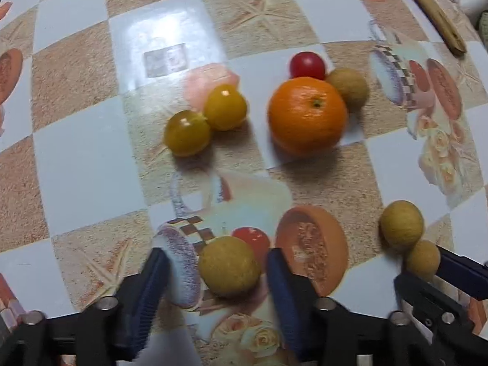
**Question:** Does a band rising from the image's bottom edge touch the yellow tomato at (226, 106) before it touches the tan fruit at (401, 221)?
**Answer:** no

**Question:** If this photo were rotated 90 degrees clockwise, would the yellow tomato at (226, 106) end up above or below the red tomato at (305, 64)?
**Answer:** above

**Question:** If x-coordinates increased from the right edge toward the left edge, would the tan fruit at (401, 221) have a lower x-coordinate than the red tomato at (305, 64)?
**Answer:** yes

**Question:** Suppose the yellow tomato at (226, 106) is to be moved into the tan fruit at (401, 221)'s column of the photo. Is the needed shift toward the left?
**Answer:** no

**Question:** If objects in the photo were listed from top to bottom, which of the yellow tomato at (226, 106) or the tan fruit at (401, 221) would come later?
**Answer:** the tan fruit

